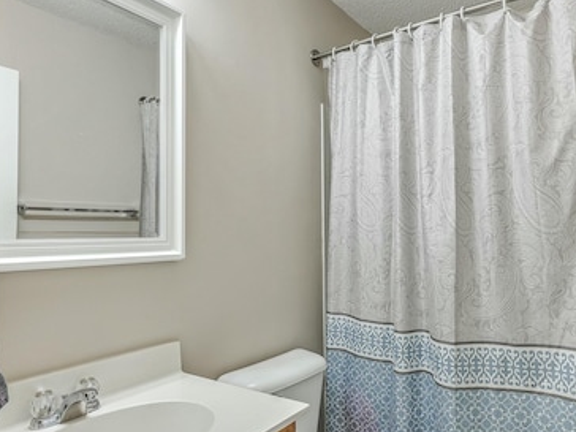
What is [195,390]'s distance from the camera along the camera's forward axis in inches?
47.6

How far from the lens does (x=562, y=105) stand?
4.08ft

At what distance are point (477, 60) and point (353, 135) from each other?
0.58 metres

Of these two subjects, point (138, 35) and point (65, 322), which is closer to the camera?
point (65, 322)

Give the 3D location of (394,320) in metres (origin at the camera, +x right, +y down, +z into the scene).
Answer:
(0.44, 0.42, 1.58)

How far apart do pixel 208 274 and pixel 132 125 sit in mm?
534

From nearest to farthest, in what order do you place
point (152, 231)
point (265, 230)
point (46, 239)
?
point (46, 239) → point (152, 231) → point (265, 230)

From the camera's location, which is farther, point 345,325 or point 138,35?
point 345,325

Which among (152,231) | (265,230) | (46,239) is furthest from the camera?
(265,230)

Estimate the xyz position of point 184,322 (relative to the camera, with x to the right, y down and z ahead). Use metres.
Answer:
(-0.33, 0.36, 1.41)

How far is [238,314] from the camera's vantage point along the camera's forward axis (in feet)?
5.17

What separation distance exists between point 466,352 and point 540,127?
833 mm

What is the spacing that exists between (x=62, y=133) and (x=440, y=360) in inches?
55.2

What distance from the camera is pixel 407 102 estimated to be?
163cm

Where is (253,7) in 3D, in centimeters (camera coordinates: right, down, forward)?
(-11, -81, 169)

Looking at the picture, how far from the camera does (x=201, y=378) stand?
1.28 metres

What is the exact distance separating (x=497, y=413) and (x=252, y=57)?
5.31 ft

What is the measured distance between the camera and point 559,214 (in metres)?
1.23

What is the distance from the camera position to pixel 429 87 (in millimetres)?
1565

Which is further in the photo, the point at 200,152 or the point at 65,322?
the point at 200,152

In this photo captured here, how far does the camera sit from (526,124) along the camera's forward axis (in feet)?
4.28

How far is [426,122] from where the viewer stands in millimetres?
1545

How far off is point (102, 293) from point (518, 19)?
161 cm
